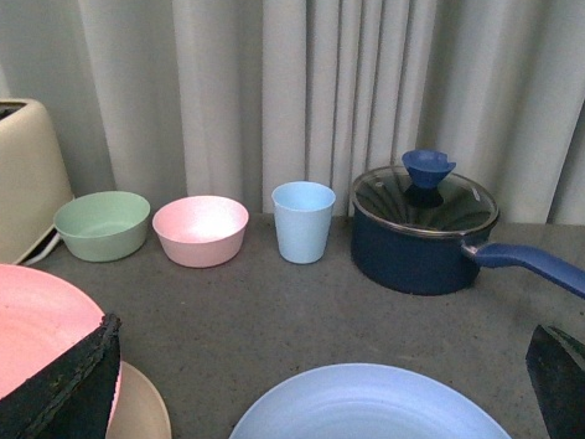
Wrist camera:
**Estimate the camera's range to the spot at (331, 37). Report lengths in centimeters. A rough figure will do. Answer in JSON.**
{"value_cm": 57}

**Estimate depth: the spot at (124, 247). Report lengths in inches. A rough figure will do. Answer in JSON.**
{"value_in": 23}

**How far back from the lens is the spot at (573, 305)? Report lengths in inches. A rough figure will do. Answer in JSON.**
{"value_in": 22}

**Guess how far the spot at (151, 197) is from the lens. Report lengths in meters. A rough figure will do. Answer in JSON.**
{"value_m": 0.72}

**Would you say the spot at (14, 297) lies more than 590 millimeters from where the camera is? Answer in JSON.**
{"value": false}

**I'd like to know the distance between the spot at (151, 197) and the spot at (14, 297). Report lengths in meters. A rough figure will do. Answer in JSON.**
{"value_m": 0.33}

